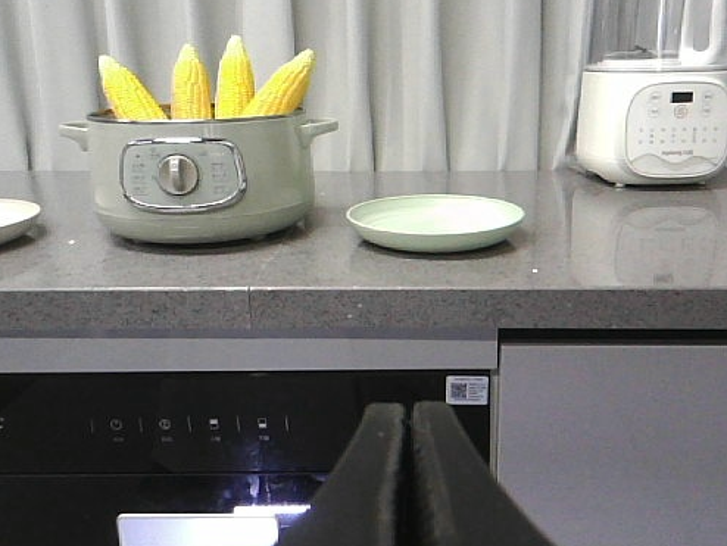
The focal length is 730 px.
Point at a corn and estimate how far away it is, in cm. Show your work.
Position in the image: (131, 99)
Edges: (110, 103), (140, 82)
Size in pixels = √((140 − 110)² + (103 − 82)²) = 37 px
Real size ≈ 4.1 cm
Distance from the camera = focal length × real size ÷ size in pixels = 730 × 4.1 ÷ 37 = 80.9 cm
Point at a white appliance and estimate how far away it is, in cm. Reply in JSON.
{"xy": [654, 114], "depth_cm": 101.7}
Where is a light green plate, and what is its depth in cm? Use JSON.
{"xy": [474, 215], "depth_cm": 85.7}
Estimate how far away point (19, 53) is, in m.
1.24
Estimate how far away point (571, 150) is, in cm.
123.4
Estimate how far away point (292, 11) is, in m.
1.18
